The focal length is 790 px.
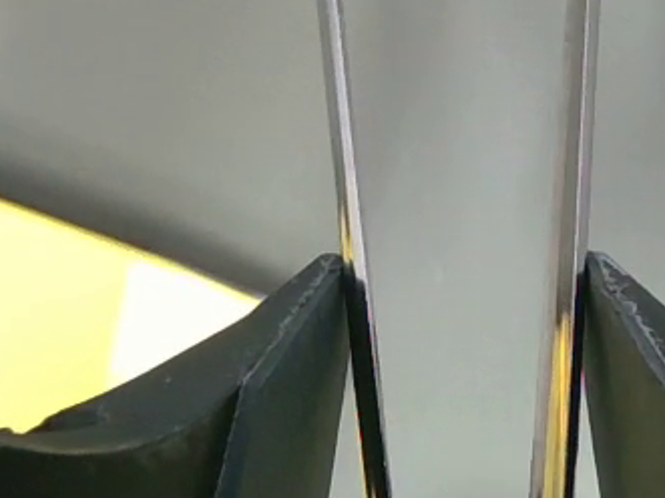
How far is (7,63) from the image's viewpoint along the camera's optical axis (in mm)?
252

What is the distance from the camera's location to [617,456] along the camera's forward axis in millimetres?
109

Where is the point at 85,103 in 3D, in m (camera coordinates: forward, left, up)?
(0.249, 0.074, 0.045)

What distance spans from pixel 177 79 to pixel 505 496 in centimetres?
16.4

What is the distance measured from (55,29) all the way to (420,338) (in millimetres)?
145

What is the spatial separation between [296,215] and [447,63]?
0.065m

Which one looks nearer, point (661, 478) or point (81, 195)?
point (661, 478)

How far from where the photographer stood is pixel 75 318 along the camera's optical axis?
262mm

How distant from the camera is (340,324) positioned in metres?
0.139

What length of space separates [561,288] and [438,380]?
1.88 inches

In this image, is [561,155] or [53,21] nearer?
[561,155]

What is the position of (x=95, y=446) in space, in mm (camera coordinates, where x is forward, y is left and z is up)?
(64, 17, -15)

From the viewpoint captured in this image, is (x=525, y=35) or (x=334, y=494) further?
(x=334, y=494)

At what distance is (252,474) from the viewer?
0.289 feet

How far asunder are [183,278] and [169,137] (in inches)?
1.69

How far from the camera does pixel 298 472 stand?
4.27 inches

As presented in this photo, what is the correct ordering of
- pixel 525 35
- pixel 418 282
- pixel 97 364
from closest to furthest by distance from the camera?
pixel 525 35 → pixel 418 282 → pixel 97 364

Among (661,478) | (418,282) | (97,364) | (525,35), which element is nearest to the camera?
(661,478)

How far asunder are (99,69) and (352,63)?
7.7 centimetres

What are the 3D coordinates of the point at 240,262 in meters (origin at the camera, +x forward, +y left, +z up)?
(0.250, 0.027, -0.004)

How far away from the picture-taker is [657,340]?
0.096 meters

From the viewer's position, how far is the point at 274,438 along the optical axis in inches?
3.78

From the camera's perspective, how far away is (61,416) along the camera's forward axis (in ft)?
0.270
